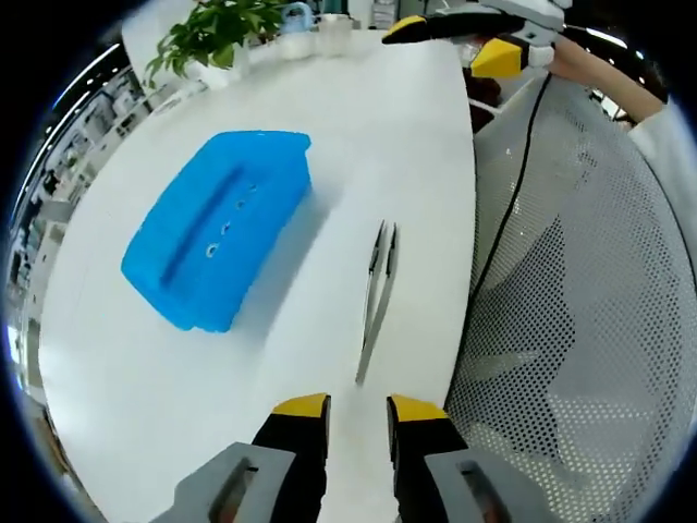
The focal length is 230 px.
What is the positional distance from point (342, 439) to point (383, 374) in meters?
0.06

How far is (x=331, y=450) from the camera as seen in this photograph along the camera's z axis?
126mm

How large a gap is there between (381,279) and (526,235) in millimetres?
134

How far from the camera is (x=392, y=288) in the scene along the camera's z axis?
16.6 cm

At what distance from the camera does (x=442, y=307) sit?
0.528ft

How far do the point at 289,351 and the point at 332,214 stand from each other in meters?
0.12

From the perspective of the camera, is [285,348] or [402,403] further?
[285,348]

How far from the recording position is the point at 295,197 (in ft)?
0.60

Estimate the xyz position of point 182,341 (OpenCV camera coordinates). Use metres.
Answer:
(-0.154, 0.050, 0.150)

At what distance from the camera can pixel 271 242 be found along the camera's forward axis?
17.5 cm

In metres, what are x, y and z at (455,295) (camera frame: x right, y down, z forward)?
(0.072, 0.009, 0.164)

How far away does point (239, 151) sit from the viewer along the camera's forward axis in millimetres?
185

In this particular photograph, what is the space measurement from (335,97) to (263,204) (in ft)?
0.90

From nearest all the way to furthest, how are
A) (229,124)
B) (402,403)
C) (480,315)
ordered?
(402,403)
(480,315)
(229,124)

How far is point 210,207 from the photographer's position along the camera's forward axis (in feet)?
0.63

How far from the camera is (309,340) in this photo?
153mm

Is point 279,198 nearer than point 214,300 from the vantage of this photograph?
No
